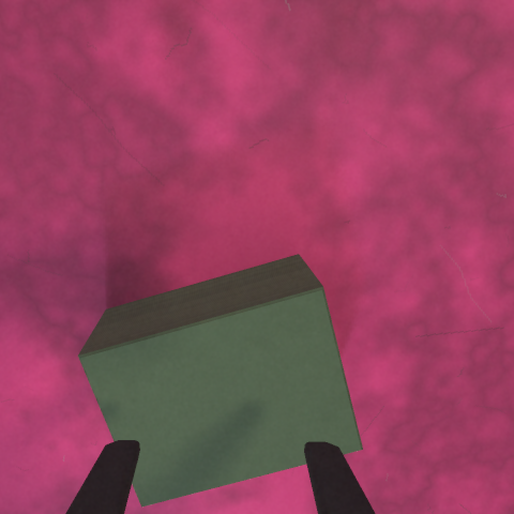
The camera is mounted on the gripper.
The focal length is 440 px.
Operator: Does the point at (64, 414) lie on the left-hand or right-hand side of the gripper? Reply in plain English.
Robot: Measured against the claw, the point at (64, 414) lies left.
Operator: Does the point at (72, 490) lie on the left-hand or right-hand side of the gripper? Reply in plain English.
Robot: Measured against the claw, the point at (72, 490) lies left.
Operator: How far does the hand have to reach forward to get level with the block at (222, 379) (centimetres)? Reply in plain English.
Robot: Moving straight along its axis, the tool tip reaches the level of the block at (222, 379) after 3.1 cm.
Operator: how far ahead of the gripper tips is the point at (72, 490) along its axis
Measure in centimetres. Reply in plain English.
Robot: Along the tool axis, the point at (72, 490) sits beyond the tool tip by 6.1 cm.
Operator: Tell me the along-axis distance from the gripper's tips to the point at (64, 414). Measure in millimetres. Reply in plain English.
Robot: Moving straight along its axis, the tool tip reaches the level of the point at (64, 414) after 63 mm.
